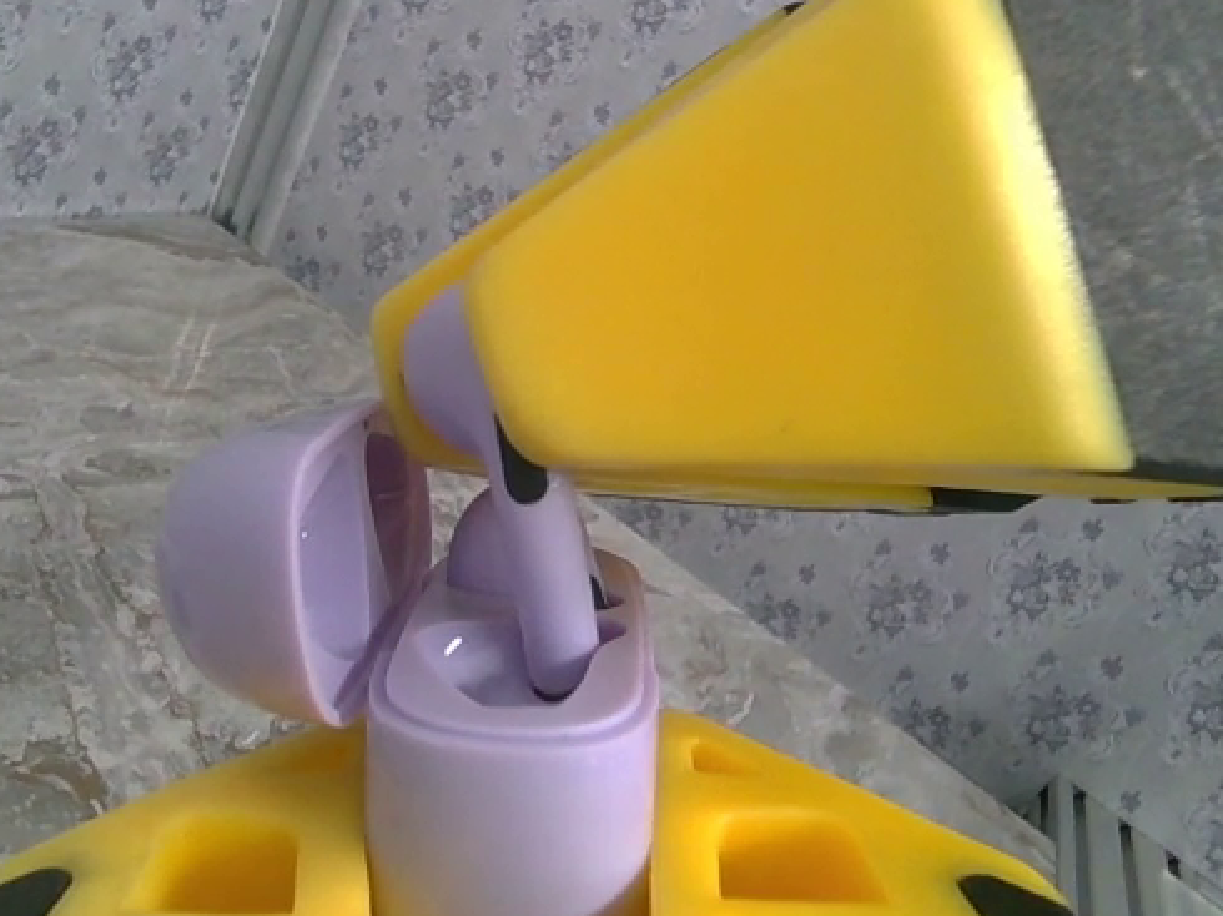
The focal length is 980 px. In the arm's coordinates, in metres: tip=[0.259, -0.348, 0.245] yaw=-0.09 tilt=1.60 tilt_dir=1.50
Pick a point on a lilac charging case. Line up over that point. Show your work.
Lilac charging case: pixel (507, 779)
Spot straight below the gripper: (510, 774)
Offset right in the image ≈ -0.010 m
Offset up in the image ≈ -0.024 m
Image right, in the arm's axes = (cos(yaw), sin(yaw)) = (cos(-0.09), sin(-0.09)) = (0.996, -0.090)
Image up, in the arm's axes = (-sin(yaw), cos(yaw)) = (0.090, 0.996)
Move = offset right × image right + offset up × image up = -0.010 × (0.996, -0.090) + (-0.024) × (0.090, 0.996) = (-0.012, -0.023) m
New position = tip + move = (0.259, -0.348) + (-0.012, -0.023) = (0.247, -0.371) m
Length of the move = √((-0.012)² + (-0.023)²) = 0.026 m
Already lined up (within 0.02 m)? 0.026 ≥ 0.02, so no
